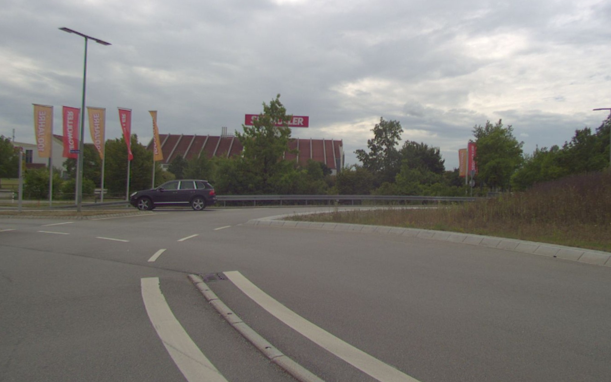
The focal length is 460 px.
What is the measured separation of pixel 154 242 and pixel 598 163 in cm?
6007

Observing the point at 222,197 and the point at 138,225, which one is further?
the point at 222,197

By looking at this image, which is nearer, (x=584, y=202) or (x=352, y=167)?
(x=584, y=202)

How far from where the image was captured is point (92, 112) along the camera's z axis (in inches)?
1451

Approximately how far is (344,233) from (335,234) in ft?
1.17

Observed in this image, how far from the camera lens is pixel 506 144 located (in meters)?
62.4

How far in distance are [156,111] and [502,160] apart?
43.7 meters

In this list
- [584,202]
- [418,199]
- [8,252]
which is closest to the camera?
[8,252]

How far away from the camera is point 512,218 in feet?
53.3

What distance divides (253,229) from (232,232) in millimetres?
894

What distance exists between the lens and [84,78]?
2108cm

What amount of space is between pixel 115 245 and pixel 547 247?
9.58 m

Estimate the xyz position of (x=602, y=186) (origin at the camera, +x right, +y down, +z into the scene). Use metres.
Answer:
(10.58, -0.15, 16.04)

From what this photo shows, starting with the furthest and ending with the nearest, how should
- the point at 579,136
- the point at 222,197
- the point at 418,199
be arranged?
the point at 579,136 → the point at 418,199 → the point at 222,197

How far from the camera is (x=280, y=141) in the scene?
39717 millimetres

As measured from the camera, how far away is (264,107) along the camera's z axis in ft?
136

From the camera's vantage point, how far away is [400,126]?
168 feet

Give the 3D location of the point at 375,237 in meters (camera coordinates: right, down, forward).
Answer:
(1.94, 1.24, 12.64)

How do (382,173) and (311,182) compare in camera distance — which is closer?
(311,182)

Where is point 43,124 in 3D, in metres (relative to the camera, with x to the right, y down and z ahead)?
(-20.95, -5.21, 37.02)

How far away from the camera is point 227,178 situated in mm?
42358

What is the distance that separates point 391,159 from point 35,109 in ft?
110

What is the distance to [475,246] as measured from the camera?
35.8ft
